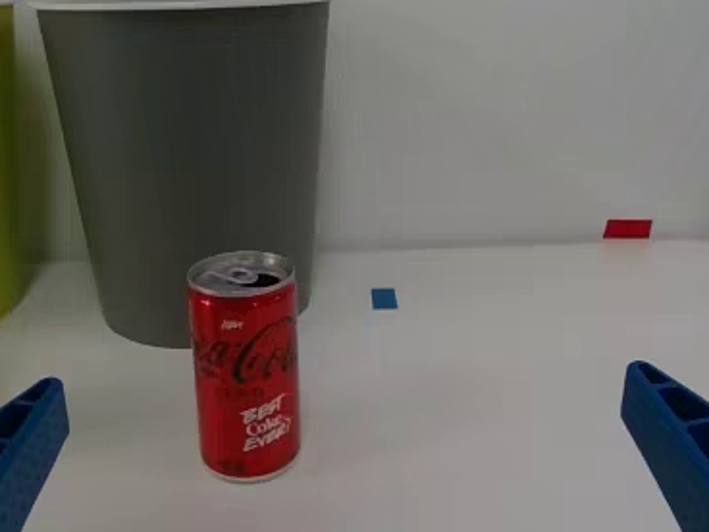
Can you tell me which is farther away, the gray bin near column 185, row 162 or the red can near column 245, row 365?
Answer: The gray bin, it's more distant.
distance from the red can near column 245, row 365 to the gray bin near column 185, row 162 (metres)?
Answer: Roughly 0.159 m in a straight line.
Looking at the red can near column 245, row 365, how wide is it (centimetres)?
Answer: roughly 5.0 cm
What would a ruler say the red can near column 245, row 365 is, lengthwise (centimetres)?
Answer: close to 11.3 cm
